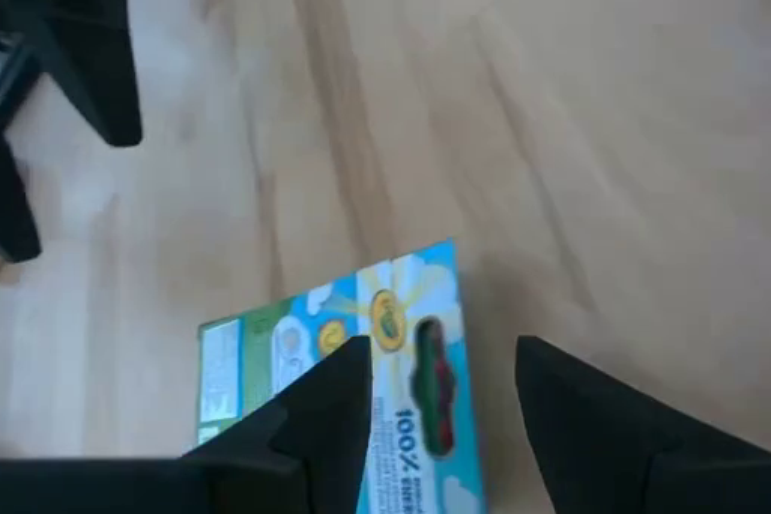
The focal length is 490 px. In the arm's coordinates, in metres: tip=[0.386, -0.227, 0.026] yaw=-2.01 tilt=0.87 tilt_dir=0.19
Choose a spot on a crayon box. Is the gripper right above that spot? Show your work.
Crayon box: at (399, 377)
Going straight down, the gripper lands at: (456, 362)
Error right in the image ≈ -0.017 m
Error up in the image ≈ -0.002 m
Image right, in the arm's axes = (cos(yaw), sin(yaw)) = (cos(-2.01), sin(-2.01)) = (-0.425, -0.905)
Image up, in the arm's axes = (-sin(yaw), cos(yaw)) = (0.905, -0.425)
Move = error right * image right + error up * image up = -0.017 * (-0.425, -0.905) + (-0.002) * (0.905, -0.425) = (0.005, 0.016) m
Goal = tip + move = (0.386, -0.227) + (0.005, 0.016) = (0.391, -0.211) m
Distance to move = sqrt(0.005^2 + 0.016^2) = 0.017 m
Lined up (within 0.02 m)? 0.017 < 0.02, so yes
